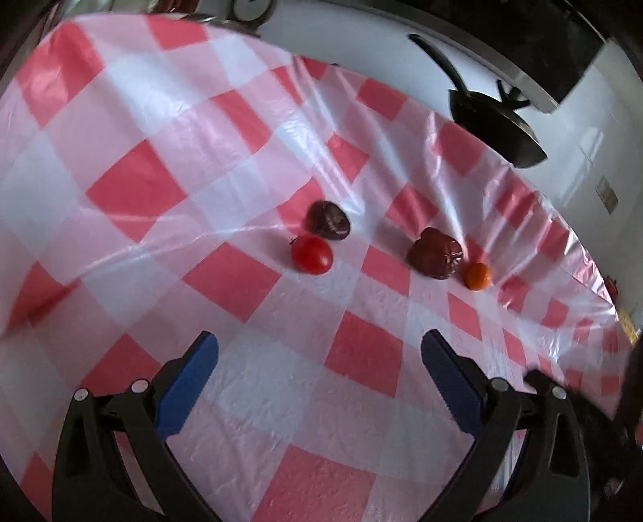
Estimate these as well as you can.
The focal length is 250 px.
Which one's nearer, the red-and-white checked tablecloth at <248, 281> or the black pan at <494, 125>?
It looks like the red-and-white checked tablecloth is nearer.
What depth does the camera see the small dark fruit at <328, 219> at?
I'd estimate 0.239 m.
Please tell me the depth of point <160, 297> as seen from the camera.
Its depth is about 0.136 m.
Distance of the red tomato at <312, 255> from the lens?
Roughly 0.194 m from the viewpoint.
